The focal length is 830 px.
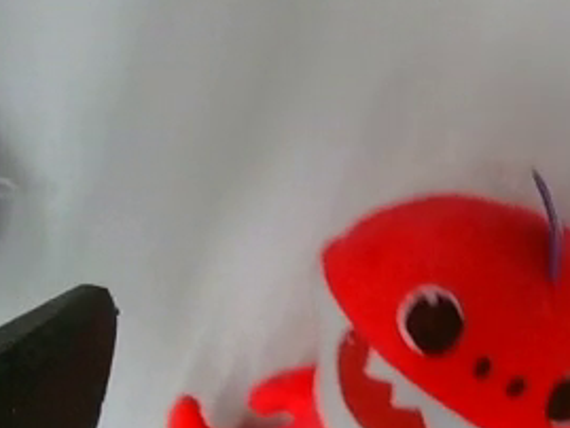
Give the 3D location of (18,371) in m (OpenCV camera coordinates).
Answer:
(-0.035, 0.021, 0.114)

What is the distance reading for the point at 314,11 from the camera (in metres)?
0.411

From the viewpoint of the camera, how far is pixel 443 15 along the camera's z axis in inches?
15.27

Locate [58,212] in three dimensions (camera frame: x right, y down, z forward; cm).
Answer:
(-11.9, -0.1, 45.5)

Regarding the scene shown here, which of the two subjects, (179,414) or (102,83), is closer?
(179,414)

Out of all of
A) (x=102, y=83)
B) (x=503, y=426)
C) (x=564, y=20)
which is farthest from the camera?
(x=102, y=83)

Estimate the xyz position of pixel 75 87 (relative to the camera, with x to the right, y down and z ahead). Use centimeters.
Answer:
(-11.1, -6.8, 45.7)

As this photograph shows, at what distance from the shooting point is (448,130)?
0.384 meters

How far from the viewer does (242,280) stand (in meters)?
0.416

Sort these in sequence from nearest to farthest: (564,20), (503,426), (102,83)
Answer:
(503,426) < (564,20) < (102,83)

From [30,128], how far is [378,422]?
0.868 feet

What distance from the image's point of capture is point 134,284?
0.437 m

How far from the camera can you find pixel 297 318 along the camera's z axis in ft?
1.328

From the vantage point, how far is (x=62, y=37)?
0.462 m

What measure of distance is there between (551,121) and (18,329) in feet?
0.978

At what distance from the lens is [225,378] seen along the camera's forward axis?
0.416 meters

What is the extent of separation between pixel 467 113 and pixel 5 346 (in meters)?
0.301

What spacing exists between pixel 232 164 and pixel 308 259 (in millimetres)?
63

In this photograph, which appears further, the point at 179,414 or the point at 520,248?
the point at 179,414

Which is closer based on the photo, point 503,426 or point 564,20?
point 503,426

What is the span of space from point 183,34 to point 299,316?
15.7cm

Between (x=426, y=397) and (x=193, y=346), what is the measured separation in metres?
0.162

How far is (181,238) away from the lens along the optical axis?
429 mm
